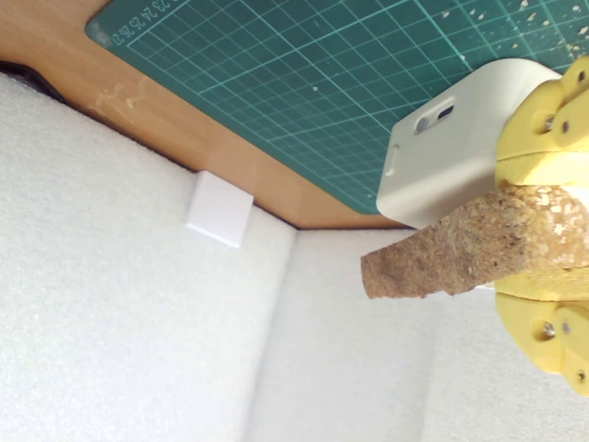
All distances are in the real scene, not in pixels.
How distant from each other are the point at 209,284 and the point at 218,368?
0.09 metres

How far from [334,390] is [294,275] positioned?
14.8cm

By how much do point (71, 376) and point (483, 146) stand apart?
37.6 cm

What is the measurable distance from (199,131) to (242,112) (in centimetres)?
7.0

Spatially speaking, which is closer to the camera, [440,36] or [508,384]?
[440,36]

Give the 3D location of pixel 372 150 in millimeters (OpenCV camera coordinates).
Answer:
(61, -55, 367)

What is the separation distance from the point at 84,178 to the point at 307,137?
0.21 metres

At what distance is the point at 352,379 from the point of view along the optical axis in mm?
467

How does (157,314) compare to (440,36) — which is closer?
(440,36)

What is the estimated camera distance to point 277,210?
0.56 meters

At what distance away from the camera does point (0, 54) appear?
370mm

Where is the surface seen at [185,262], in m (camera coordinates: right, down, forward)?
(-0.117, 0.045, 0.478)

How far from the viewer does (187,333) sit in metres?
0.47

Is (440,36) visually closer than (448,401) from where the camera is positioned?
Yes

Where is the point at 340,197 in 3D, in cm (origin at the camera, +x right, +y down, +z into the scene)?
(4.7, -2.4, 47.5)

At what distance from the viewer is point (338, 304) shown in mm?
512

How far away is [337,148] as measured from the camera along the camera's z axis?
1.237 feet

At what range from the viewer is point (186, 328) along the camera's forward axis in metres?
0.47

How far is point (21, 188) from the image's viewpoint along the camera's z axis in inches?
14.88

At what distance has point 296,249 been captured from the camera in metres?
0.58

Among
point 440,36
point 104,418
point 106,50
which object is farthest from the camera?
point 104,418

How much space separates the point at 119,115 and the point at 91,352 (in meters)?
0.22

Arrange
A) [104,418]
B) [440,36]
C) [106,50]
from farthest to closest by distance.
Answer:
[104,418] > [106,50] > [440,36]
